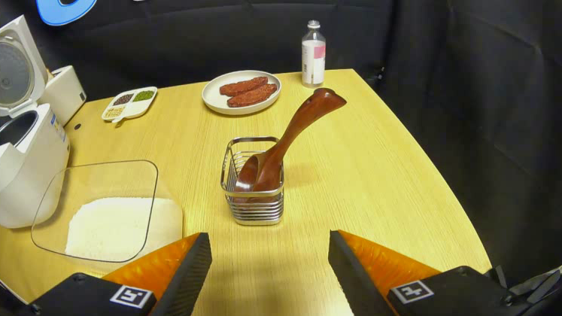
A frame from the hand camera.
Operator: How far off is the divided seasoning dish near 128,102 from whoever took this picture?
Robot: 591 millimetres
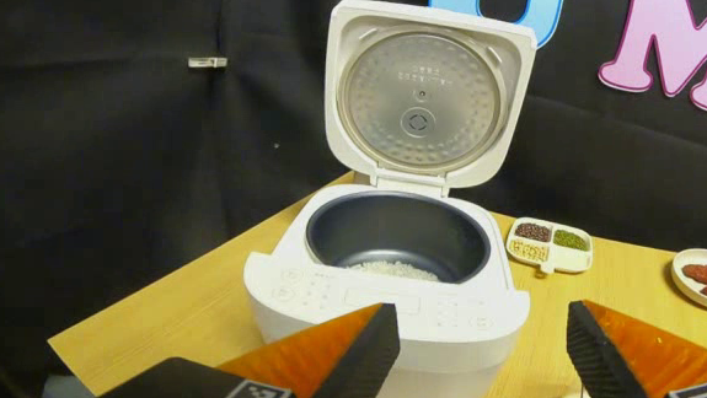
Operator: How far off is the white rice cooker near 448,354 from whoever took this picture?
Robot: 260 millimetres
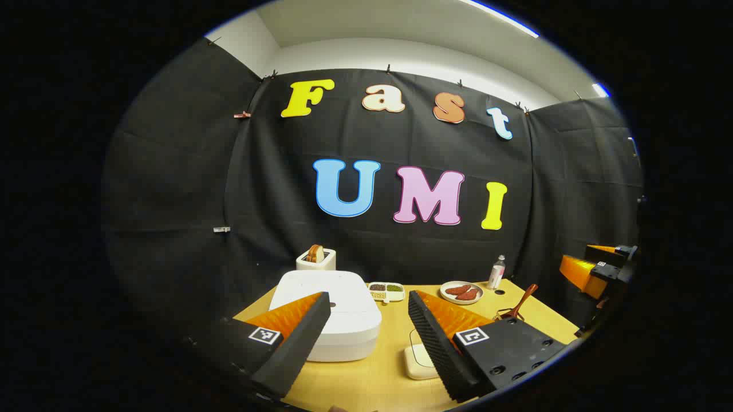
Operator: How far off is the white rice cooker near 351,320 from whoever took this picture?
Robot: 287 millimetres
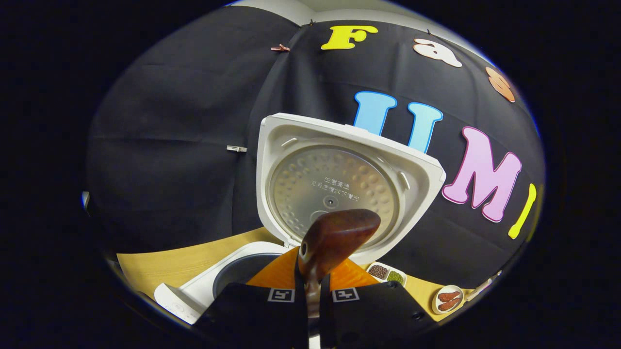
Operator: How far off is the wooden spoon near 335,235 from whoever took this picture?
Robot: 68 millimetres
